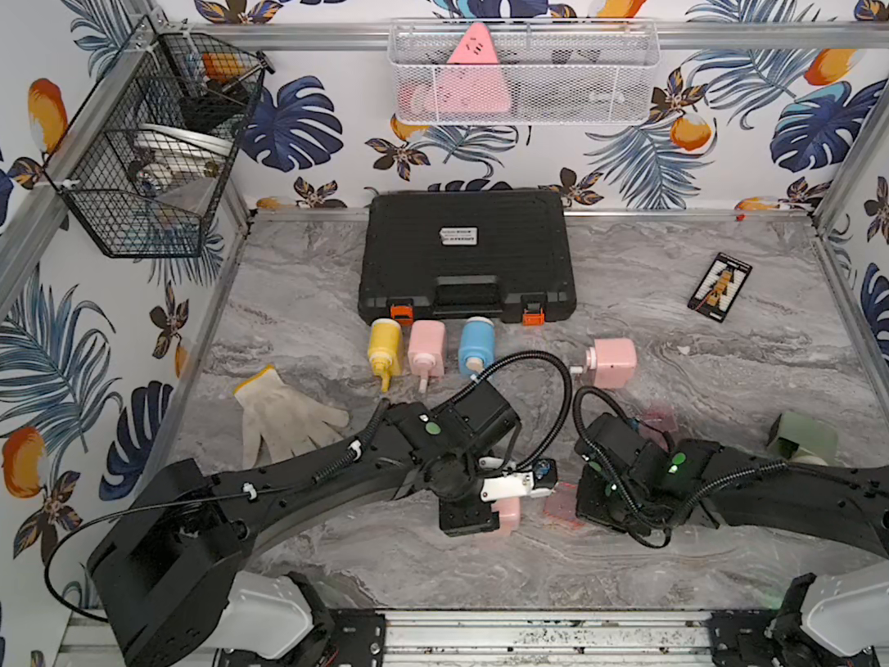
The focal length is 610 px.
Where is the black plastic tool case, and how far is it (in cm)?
(439, 249), 108.8 cm
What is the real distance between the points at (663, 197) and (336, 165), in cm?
66.7
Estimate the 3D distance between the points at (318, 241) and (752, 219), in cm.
88.8
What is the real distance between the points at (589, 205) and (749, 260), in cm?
33.2
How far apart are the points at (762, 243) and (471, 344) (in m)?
0.637
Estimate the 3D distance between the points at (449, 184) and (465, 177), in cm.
3.9
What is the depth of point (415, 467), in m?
0.567
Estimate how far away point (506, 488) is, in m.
0.728
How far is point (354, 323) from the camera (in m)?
1.077
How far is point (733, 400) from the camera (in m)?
0.984
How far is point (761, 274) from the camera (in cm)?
115.3
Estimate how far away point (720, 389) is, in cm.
99.8
